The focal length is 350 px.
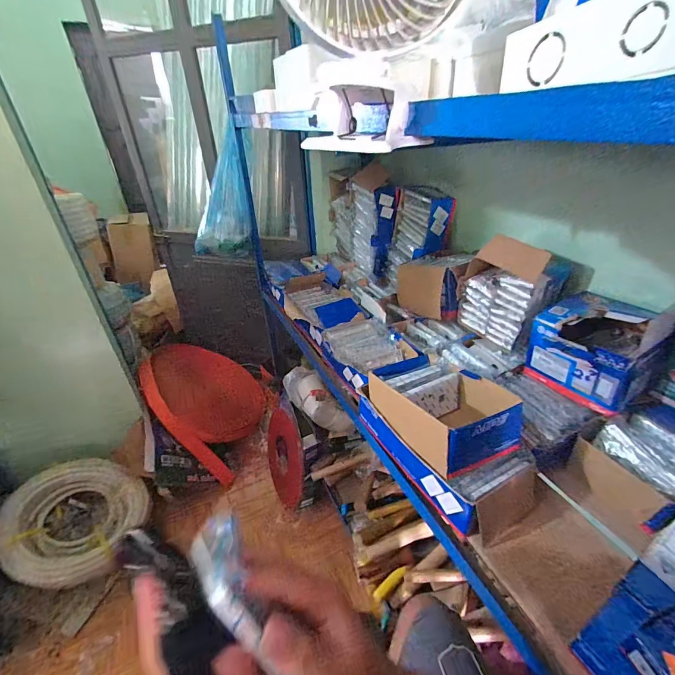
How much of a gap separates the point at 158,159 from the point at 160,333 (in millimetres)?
1054

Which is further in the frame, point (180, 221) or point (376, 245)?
point (180, 221)

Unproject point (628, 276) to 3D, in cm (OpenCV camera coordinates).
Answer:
(52.1, -10.9, 61.9)

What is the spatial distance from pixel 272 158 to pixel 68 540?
1.651 metres

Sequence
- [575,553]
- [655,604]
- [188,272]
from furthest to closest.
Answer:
[188,272] → [575,553] → [655,604]

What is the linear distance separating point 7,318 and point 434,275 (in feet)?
4.249

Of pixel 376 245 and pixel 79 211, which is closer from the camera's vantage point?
pixel 376 245

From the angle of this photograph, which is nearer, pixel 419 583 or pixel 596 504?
pixel 596 504

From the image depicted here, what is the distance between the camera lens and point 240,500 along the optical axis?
1.408m

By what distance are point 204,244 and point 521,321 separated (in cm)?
92.8

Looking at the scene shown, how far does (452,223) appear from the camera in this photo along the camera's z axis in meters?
0.966

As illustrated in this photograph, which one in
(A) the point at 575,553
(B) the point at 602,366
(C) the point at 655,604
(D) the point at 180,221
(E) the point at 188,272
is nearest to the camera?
(C) the point at 655,604

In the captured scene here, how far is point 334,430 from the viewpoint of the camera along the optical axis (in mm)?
1200

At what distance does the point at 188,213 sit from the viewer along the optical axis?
2.141 meters

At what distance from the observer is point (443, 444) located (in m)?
0.470

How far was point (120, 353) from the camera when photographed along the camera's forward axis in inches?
50.33

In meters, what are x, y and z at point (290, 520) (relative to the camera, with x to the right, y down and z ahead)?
(-0.173, 0.670, 1.266)

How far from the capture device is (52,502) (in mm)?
1199

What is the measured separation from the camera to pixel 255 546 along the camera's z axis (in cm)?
120.7

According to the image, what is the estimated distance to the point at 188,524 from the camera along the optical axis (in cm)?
126.0

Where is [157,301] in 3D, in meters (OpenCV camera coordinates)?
(-0.955, -0.191, 1.835)

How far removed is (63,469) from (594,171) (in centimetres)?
173.9

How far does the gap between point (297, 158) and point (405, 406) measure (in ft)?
3.548
